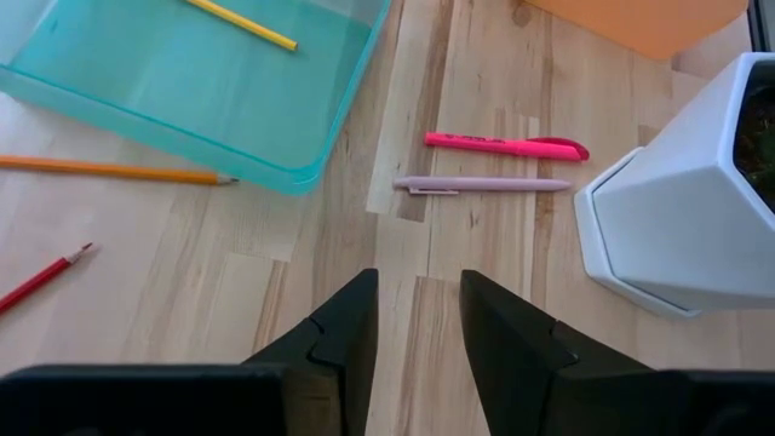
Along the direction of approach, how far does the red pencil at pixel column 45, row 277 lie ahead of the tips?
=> 0.120 m
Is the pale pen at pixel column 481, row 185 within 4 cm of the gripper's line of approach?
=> nope
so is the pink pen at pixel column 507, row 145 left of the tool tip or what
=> nope
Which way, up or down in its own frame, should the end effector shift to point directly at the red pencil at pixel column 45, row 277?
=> down
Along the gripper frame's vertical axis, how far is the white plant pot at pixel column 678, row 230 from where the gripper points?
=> 0.023 m down
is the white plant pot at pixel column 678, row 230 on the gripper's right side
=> yep
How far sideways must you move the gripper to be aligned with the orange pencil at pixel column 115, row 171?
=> 0.200 m left
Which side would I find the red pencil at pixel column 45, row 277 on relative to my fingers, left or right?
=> left
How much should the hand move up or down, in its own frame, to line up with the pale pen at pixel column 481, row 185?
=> 0.023 m down
